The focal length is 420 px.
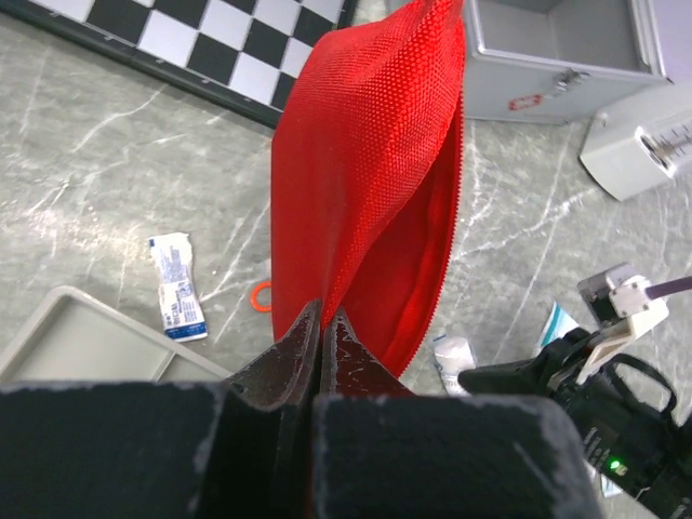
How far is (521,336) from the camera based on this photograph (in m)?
0.471

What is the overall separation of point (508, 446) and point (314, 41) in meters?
0.414

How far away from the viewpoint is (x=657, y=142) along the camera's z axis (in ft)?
1.604

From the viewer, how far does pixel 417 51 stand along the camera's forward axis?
0.103 meters

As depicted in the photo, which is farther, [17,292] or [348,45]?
[17,292]

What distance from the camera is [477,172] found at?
472 millimetres

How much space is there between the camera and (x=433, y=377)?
0.417 m

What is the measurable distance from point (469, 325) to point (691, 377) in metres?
0.402

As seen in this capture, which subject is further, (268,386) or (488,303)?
(488,303)

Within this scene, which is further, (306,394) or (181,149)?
(181,149)

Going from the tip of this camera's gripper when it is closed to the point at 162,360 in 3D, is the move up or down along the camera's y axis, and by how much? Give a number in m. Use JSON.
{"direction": "down", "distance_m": 0.057}

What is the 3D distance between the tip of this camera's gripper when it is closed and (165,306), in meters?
0.216

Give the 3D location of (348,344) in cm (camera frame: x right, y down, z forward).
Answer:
(0.1, 2.0, 10.3)

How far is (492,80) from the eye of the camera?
1.265ft

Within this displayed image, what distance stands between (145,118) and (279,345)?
30.6 centimetres

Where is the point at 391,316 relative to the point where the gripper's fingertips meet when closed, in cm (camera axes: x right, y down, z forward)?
(2.6, 0.5, 2.7)

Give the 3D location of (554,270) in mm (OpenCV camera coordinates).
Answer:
(251, 10, 505)

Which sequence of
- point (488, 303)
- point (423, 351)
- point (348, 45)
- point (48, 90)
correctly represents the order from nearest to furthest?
point (348, 45) < point (48, 90) < point (423, 351) < point (488, 303)

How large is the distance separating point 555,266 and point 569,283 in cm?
3.1

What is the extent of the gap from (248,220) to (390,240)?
0.217 m

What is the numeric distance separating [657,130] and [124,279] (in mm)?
576

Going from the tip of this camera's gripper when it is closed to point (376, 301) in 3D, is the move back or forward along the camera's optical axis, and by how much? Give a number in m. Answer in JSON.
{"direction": "forward", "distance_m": 0.030}

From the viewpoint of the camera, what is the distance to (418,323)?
16.9cm

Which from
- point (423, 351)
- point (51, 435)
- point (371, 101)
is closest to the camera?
point (51, 435)

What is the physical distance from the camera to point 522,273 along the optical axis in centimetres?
48.3

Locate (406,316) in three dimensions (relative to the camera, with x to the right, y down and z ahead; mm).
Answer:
(25, 22, 172)

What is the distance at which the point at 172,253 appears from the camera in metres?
0.325
